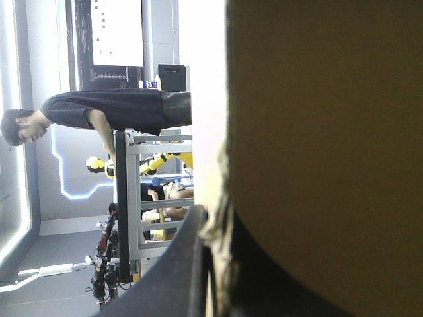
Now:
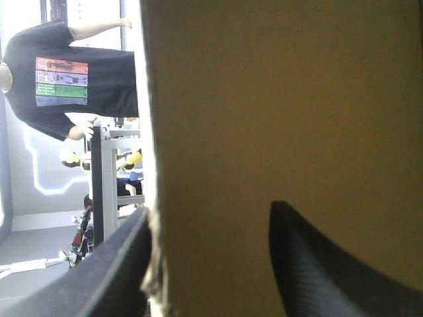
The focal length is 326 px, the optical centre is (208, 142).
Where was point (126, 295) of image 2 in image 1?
on the gripper
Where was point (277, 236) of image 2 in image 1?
on the gripper
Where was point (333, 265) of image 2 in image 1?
on the gripper
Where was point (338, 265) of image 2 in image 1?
on the gripper
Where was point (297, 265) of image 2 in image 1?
on the gripper
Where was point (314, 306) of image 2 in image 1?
on the gripper
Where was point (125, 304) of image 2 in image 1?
on the gripper
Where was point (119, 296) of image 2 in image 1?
on the gripper
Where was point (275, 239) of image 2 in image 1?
on the gripper
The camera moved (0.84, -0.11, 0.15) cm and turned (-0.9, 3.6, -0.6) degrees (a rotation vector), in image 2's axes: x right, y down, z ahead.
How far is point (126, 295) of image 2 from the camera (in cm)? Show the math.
Same point in image 1: it moves with the camera, so can't triangulate
Estimated depth ~ 8.3 cm
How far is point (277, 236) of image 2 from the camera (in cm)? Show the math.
Same point in image 1: it moves with the camera, so can't triangulate
Estimated depth ~ 10.5 cm
